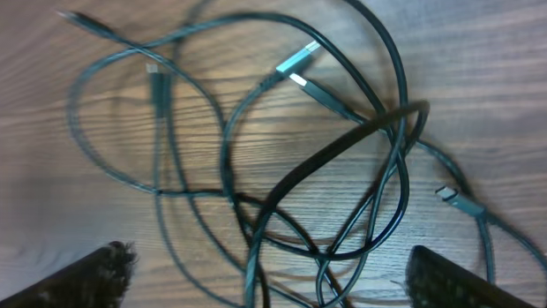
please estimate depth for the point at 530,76 approx. 15.3cm
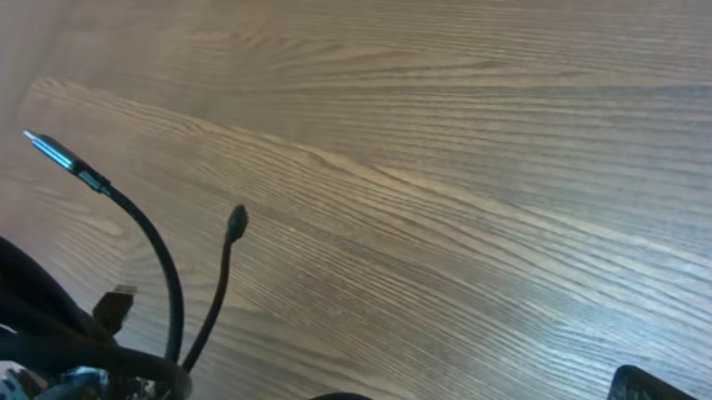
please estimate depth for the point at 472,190 approx. 38.3cm
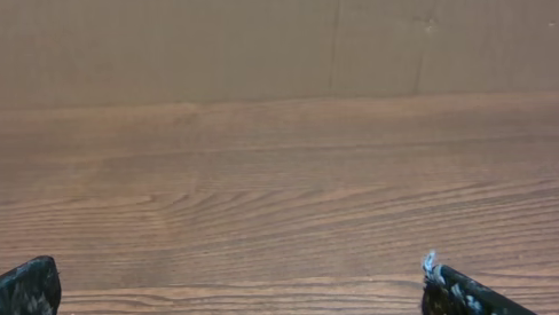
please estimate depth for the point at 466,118 approx. 56.9cm
